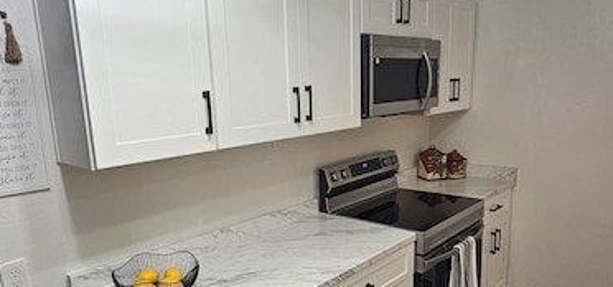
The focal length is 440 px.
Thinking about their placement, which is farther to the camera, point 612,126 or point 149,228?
point 612,126

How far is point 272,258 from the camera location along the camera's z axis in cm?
174

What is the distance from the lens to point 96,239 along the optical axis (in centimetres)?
155

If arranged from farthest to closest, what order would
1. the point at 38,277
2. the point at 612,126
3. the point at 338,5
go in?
the point at 612,126
the point at 338,5
the point at 38,277

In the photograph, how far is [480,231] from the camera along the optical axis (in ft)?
8.34

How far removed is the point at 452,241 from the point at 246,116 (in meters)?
1.26

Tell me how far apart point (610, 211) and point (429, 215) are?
1258 millimetres

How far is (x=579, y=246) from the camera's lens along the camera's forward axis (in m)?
2.88

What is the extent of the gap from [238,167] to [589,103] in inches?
83.9

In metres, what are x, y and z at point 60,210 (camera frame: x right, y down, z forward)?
(-0.86, 0.23, 1.45)

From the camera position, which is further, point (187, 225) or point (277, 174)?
point (277, 174)

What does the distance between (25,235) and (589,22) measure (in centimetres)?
303

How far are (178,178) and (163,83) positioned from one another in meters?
0.53

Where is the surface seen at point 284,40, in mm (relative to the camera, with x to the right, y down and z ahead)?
(-95, -407, 1789)

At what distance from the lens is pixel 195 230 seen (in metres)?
1.87

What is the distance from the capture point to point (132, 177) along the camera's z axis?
1.64m

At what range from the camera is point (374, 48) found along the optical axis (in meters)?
2.19

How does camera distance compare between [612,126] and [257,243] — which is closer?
[257,243]

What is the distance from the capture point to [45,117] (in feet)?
4.63

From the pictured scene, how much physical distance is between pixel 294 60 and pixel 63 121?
0.91 meters

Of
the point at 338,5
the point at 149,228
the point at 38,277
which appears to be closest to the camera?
the point at 38,277

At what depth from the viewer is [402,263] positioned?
1.96 metres

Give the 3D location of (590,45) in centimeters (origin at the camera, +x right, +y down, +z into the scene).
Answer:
(162, -55, 272)
